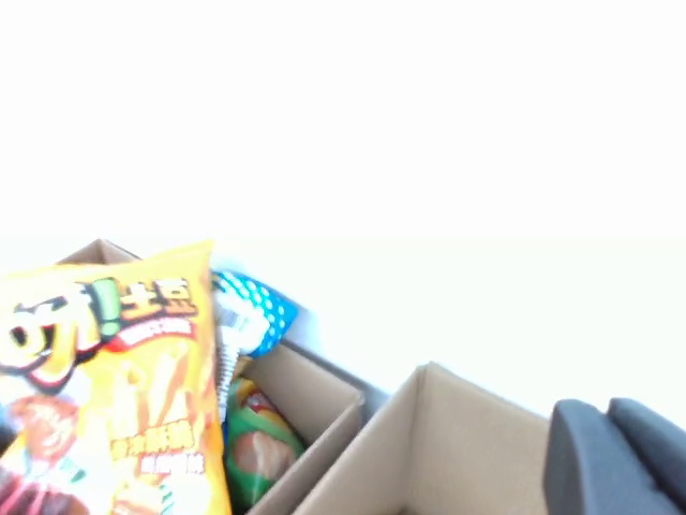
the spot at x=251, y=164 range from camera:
46.0 cm.
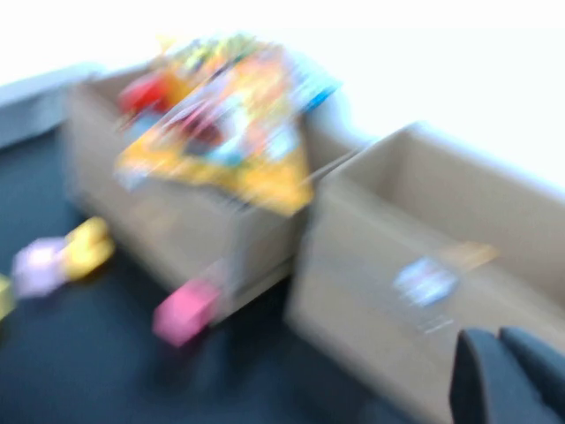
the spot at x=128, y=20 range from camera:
86.0 cm.
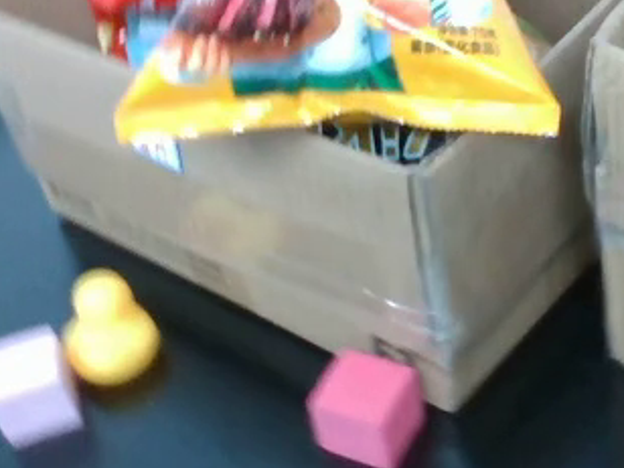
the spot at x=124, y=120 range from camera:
48.8 cm.
